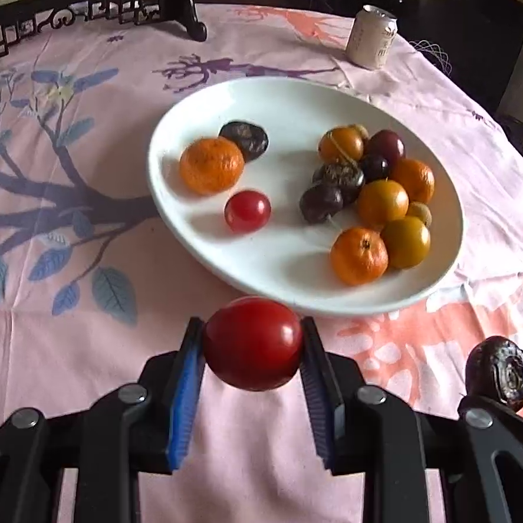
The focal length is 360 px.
**Question:** If the red tomato at (251, 337) tows the dark wrinkled fruit at (497, 371) behind it, which way is the pair heading in the image, right or left?
**Answer:** Left.

**Question:** Which one, the red tomato at (251, 337) or the dark wrinkled fruit at (497, 371), is not the rightmost of the two?
**Answer:** The red tomato.

